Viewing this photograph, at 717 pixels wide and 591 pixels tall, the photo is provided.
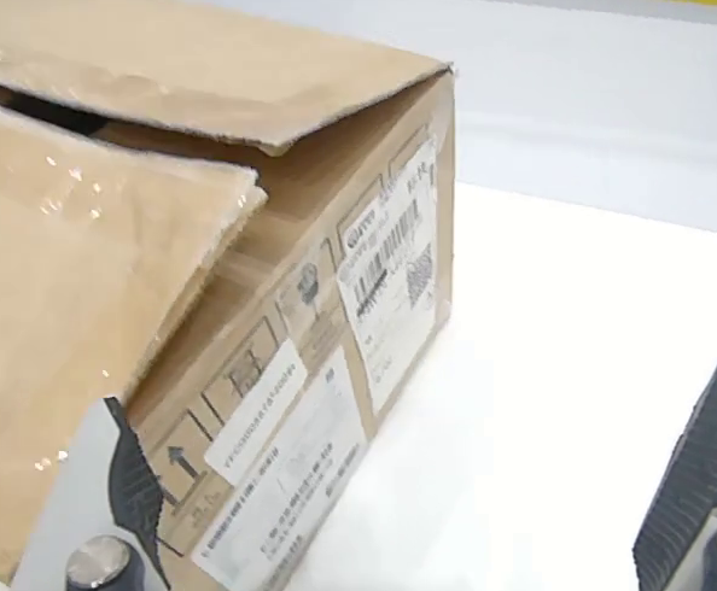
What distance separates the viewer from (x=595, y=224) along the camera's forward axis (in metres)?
0.401

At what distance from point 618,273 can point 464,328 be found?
11.3 centimetres

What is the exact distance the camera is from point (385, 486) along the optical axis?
30.7cm

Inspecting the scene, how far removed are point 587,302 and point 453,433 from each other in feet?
0.412

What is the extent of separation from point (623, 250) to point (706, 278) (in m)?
0.057

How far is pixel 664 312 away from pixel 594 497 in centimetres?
13.3

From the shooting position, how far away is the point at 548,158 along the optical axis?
1.456m

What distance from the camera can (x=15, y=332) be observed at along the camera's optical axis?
0.186m

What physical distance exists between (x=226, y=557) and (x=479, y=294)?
0.220 meters

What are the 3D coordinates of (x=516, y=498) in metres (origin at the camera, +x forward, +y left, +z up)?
(0.291, -0.080, -0.109)

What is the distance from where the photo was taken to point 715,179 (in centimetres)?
134.7

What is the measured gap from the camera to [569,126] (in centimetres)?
152.6

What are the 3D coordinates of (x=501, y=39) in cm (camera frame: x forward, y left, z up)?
(181.0, -43.6, 78.5)

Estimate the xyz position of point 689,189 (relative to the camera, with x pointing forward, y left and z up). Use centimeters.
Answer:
(133.4, -79.6, 25.0)

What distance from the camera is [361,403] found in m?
0.287

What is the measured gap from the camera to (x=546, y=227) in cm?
40.6

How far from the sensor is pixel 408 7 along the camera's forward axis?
1.988m

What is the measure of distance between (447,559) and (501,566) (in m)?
0.027
